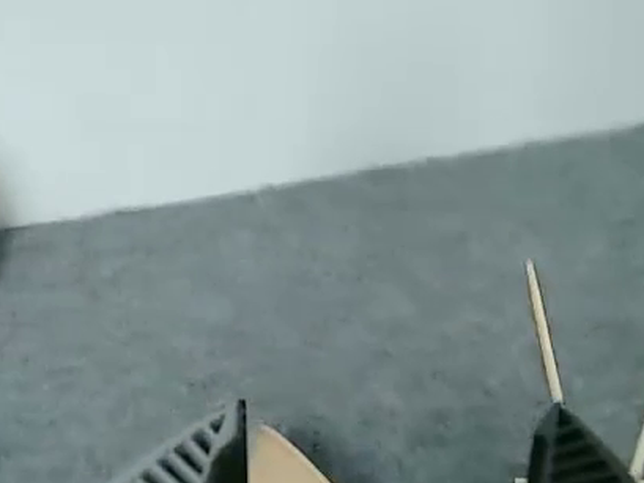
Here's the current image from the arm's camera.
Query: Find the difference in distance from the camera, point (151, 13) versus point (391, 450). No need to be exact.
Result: Roughly 6 centimeters.
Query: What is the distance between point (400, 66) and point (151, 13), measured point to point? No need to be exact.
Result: ~16 centimeters
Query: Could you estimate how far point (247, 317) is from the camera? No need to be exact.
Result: Around 44 centimeters.
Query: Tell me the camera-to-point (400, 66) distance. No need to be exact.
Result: Roughly 48 centimeters.
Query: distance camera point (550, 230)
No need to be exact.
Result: Roughly 48 centimeters from the viewpoint.
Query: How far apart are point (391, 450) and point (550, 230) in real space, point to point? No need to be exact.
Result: Best guess: 20 centimeters.
